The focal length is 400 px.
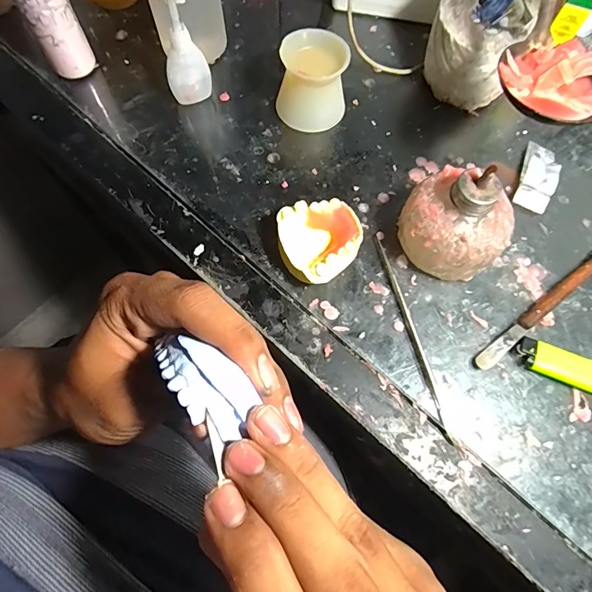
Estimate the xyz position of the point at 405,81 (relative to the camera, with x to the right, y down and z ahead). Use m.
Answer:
(0.106, -0.207, 0.381)

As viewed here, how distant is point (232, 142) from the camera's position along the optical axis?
34.9cm

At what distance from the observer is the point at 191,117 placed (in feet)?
1.185

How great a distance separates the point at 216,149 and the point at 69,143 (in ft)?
0.405

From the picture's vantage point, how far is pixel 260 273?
312 mm

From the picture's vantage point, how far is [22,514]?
0.742 ft

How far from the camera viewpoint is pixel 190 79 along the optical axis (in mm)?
336

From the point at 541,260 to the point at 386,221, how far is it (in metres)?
0.126

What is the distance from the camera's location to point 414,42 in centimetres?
39.8

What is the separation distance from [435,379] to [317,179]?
0.185 meters

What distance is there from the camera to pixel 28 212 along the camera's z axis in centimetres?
76.0

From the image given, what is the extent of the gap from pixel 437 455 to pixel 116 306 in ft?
0.714

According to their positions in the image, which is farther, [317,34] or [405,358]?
[317,34]

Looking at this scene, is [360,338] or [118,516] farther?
[360,338]

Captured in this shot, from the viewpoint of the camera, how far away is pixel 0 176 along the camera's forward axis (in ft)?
2.291

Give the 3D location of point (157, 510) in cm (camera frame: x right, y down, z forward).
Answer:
(-8.1, 12.6, 24.3)

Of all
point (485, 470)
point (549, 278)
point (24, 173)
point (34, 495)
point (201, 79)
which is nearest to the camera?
point (34, 495)

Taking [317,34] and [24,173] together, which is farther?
[24,173]

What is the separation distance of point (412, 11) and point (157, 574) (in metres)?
0.512

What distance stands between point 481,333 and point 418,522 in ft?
0.590

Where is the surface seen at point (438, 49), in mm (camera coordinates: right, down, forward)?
(121, -209, 336)

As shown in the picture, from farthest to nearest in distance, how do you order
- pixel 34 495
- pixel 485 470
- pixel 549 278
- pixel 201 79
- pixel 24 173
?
pixel 24 173
pixel 201 79
pixel 549 278
pixel 485 470
pixel 34 495

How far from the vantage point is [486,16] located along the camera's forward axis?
32.3cm
